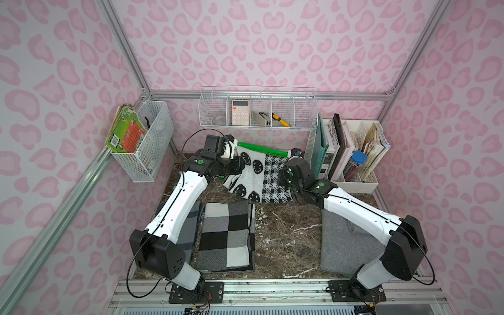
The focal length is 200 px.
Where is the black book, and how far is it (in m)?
(336, 120), 0.935 m
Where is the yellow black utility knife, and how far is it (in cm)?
(283, 122), 99.5 cm
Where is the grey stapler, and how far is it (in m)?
(265, 121), 0.909 m
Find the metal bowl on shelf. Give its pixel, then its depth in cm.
(218, 120), 96.3 cm
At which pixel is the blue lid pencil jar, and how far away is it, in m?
(351, 173), 0.981 m
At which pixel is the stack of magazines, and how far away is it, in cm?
(376, 145), 88.8 cm
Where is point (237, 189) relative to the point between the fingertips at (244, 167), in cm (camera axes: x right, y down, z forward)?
-2.4, 9.1, -1.9
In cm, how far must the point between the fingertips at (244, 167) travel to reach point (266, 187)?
13.4
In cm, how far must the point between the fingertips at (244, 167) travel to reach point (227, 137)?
14.4
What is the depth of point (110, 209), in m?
0.751
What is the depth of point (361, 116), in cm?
108.3
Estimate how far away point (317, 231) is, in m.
0.908
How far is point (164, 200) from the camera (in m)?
1.021
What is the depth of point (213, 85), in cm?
95.3
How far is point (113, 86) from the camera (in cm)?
75.9
